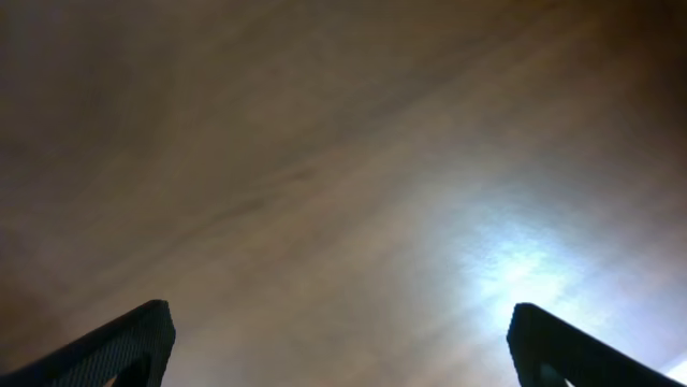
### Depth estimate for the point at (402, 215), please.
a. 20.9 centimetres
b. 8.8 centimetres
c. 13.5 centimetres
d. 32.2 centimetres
d.

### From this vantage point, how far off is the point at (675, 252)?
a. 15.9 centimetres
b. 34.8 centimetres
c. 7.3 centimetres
b.

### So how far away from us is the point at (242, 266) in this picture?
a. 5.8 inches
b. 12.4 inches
b.

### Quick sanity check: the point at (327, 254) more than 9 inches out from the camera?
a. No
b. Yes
b.

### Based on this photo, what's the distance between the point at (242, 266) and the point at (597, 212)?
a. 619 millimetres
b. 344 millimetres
b.

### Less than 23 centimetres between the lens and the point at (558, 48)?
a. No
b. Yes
a.

